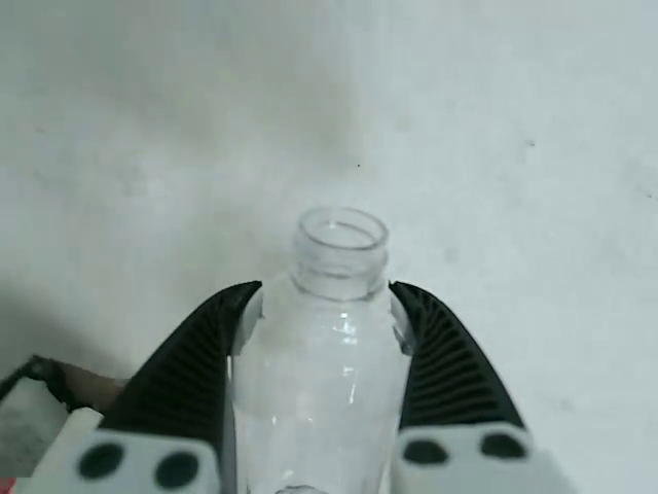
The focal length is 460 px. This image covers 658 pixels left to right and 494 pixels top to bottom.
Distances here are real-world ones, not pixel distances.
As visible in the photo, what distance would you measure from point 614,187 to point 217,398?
13.1 centimetres

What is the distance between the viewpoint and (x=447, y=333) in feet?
0.352

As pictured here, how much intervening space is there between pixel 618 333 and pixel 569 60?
0.100 meters

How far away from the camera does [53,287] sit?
0.182 meters

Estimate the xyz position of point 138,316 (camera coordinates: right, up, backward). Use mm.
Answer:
(-79, -27, -184)

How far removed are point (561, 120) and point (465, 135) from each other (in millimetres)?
27

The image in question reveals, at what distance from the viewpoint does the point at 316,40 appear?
13.2 cm

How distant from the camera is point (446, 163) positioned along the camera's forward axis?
0.145m

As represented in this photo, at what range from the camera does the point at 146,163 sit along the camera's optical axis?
0.154 m

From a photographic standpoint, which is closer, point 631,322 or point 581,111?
point 581,111

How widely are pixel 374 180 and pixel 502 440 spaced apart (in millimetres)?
91

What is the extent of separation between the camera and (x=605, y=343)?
0.563ft

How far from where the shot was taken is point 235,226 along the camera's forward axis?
0.161 metres

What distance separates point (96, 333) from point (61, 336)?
0.016 meters

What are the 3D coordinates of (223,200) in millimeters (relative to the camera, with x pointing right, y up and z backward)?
(-39, 16, -157)

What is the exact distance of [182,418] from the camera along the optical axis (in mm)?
84

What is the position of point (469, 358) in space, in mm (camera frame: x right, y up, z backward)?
(28, -24, -100)

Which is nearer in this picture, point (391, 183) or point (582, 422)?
point (391, 183)

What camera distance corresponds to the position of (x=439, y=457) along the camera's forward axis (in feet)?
0.247

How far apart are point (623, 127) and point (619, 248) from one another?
4.1cm
